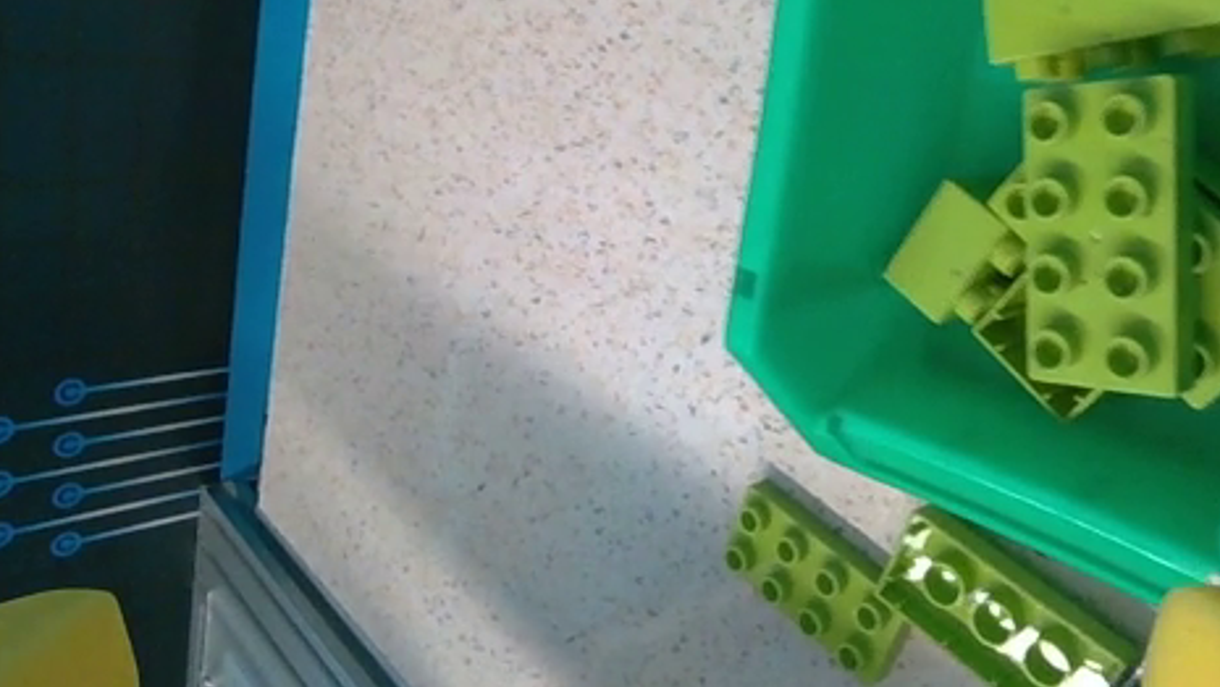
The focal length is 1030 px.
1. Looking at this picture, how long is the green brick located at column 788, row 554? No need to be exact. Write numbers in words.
Sixty-three millimetres
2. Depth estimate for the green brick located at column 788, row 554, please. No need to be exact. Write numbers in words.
Three hundred twenty-four millimetres
